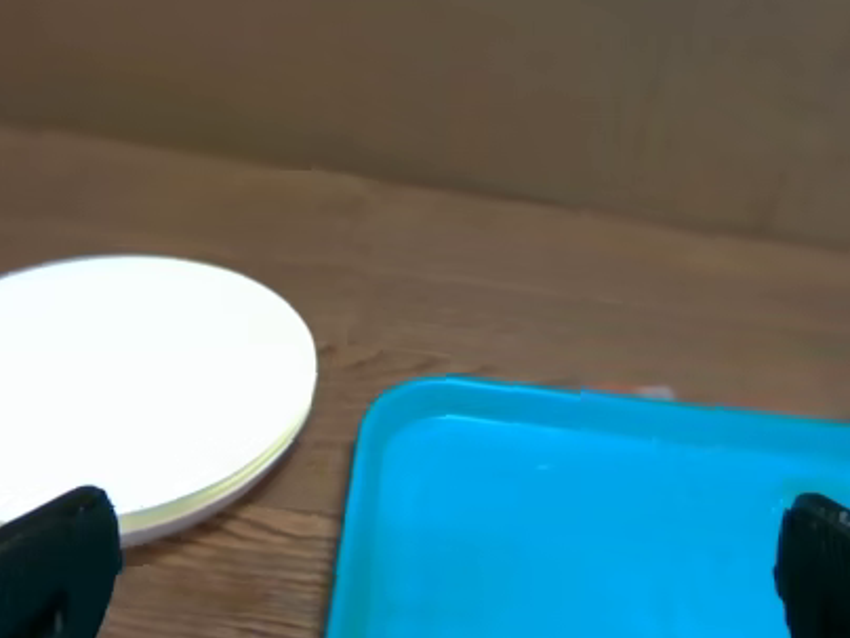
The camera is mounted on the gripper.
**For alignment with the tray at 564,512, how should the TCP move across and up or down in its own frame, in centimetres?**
It's 5.4 cm right and 16.2 cm down.

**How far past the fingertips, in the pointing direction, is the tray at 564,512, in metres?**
0.165 m ahead.

